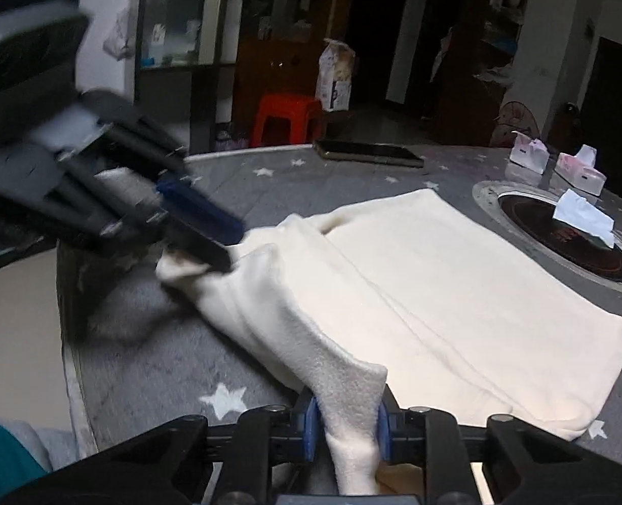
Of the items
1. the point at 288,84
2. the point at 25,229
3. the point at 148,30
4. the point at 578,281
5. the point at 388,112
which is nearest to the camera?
the point at 25,229

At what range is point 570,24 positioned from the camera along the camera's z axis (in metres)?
2.767

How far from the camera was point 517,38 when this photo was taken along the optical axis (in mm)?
3293

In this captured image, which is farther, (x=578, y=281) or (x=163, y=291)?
(x=578, y=281)

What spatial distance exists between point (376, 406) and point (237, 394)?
0.309ft

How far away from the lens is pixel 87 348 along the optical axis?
7.50 inches

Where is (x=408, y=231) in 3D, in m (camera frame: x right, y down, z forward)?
(0.090, -0.020, 0.342)

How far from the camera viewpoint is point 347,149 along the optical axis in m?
0.545

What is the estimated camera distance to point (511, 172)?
661 millimetres

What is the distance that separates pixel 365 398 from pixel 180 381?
0.374 ft

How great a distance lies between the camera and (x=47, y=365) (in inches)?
35.49

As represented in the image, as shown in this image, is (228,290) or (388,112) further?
(388,112)

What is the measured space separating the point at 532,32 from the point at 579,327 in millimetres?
4452

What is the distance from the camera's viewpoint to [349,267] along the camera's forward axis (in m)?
0.261

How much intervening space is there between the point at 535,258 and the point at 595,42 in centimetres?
501.1

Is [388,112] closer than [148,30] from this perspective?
No

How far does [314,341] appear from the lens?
12.4cm

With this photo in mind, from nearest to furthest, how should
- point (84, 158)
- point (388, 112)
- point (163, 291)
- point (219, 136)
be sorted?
point (84, 158) < point (163, 291) < point (219, 136) < point (388, 112)

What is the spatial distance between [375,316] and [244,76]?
213.4cm

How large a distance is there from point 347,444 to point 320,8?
8.750ft

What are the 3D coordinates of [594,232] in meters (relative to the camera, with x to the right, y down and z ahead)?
(0.446, -0.048, 0.475)

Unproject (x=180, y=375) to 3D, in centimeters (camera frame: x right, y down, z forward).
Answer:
(-7.1, 6.3, 18.6)

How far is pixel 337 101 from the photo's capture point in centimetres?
224.6
